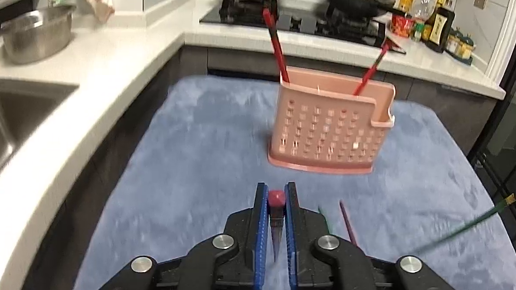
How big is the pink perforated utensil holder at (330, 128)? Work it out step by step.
Actual span ≈ 16.3 cm
Opposite edges: (325, 172), (341, 75)
Apparent span = √((341 − 325)² + (172 − 75)²) = 98 px
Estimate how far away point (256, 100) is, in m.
0.589
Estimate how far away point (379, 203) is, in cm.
39.5
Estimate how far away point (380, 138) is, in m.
0.408
